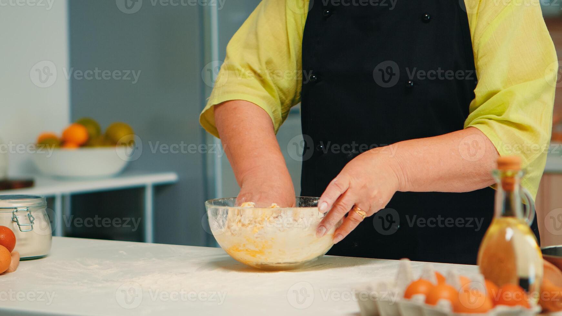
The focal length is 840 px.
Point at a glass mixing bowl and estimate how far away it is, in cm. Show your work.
Pixel: (269, 233)
Opposite edges: (209, 225), (332, 242)
Size in pixels = √((332 − 209)² + (242 − 225)²) = 124 px
Real size ≈ 21.1 cm
Depth = focal length × real size ÷ size in pixels = 840 × 21.1 ÷ 124 = 142.9 cm
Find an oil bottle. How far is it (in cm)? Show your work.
Pixel: (511, 233)
Opposite edges: (507, 156), (531, 298)
Size in pixels = √((531 − 507)² + (298 − 156)²) = 144 px
Real size ≈ 19.1 cm
Depth = focal length × real size ÷ size in pixels = 840 × 19.1 ÷ 144 = 111.4 cm
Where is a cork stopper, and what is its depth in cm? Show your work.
Pixel: (510, 166)
Opposite edges: (507, 190), (509, 156)
Size in pixels = √((509 − 507)² + (190 − 156)²) = 34 px
Real size ≈ 4.5 cm
Depth = focal length × real size ÷ size in pixels = 840 × 4.5 ÷ 34 = 111.2 cm
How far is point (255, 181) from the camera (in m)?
1.61
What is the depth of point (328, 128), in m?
1.82
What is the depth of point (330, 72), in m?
1.79
